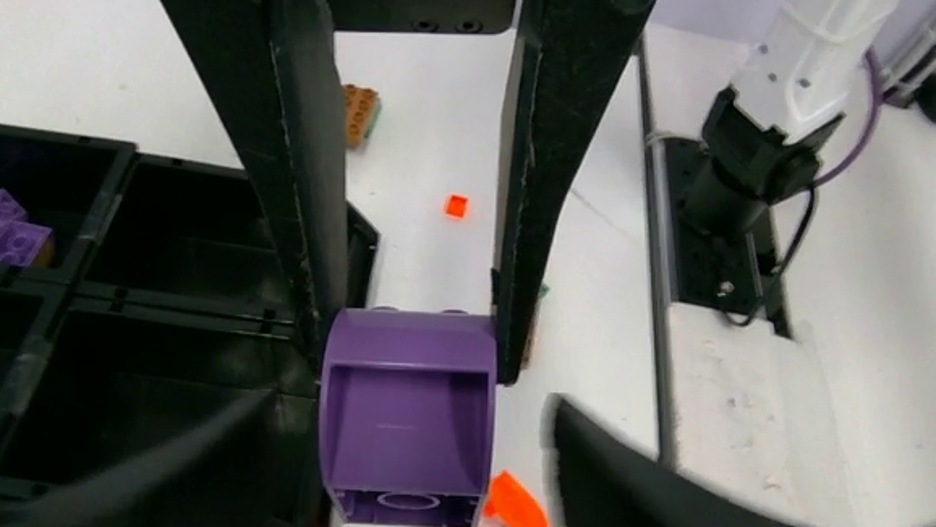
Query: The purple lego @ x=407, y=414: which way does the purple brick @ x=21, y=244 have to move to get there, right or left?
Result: right
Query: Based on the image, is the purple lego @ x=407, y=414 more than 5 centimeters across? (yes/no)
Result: No.
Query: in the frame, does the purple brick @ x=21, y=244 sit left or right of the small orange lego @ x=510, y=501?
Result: left
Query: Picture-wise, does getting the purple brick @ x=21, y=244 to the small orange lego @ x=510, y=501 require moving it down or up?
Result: down
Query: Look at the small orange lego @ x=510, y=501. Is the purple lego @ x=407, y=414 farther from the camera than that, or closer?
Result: closer
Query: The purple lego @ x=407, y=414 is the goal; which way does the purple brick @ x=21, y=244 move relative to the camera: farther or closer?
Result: closer
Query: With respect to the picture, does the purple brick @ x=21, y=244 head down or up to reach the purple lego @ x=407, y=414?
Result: down
